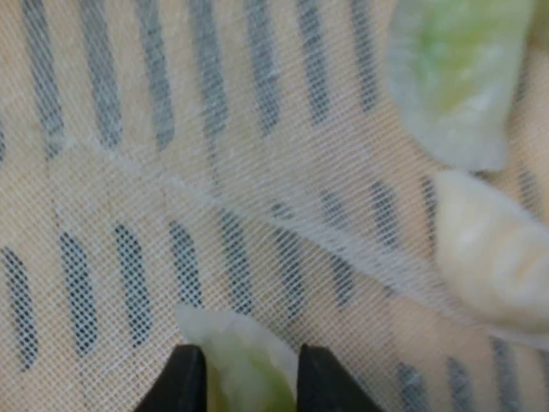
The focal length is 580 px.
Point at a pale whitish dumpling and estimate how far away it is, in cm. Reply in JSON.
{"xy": [456, 45], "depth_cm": 13.5}
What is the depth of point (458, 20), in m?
0.134
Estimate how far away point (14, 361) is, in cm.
14.2
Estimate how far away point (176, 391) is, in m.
0.098
